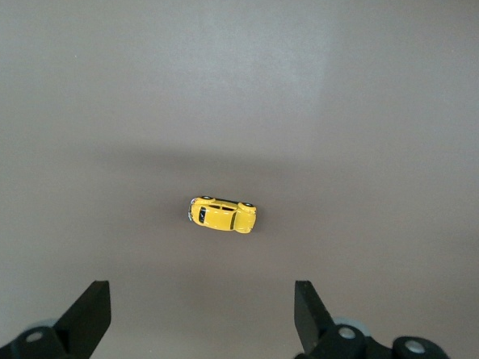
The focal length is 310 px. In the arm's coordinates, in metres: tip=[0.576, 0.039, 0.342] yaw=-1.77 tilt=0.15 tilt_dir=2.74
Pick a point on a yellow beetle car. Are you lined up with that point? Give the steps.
Yellow beetle car: at (222, 214)
Spot straight below the gripper: (223, 155)
Gap right in the picture ≈ -0.001 m
Gap up in the picture ≈ -0.084 m
Picture right, in the arm's axes = (cos(yaw), sin(yaw)) = (cos(-1.77), sin(-1.77)) = (-0.198, -0.980)
Picture up, in the arm's axes = (-sin(yaw), cos(yaw)) = (0.980, -0.198)
Move = gap right * picture right + gap up * picture up = -0.001 * (-0.198, -0.980) + (-0.084) * (0.980, -0.198) = (-0.082, 0.018) m
Target = tip + move = (0.576, 0.039) + (-0.082, 0.018) = (0.494, 0.057) m
Length of the move = sqrt((-0.082)^2 + 0.018^2) = 0.084 m
Lined up (within 0.02 m)? 0.084 >= 0.02, so no
